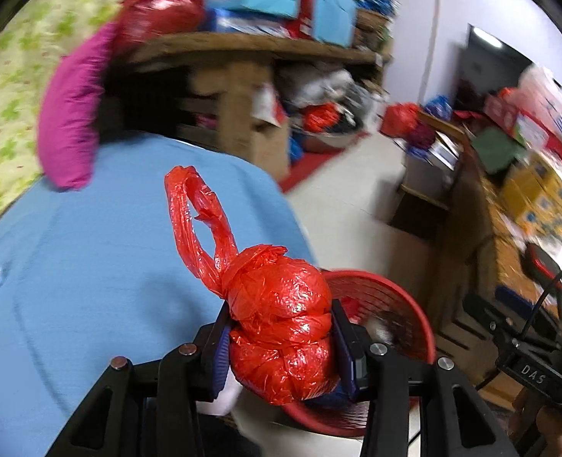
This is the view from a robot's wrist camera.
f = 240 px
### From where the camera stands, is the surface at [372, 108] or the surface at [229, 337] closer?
the surface at [229, 337]

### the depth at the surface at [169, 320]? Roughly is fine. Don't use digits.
twenty-one centimetres

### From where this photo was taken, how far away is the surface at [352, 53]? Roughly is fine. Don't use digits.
eighty-seven centimetres

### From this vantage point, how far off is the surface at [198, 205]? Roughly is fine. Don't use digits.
twelve centimetres

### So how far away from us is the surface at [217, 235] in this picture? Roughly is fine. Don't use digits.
thirteen centimetres

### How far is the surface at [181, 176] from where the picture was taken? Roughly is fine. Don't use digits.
eleven centimetres

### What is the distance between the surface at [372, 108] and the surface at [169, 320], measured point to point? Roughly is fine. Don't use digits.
one hundred seventy-three centimetres

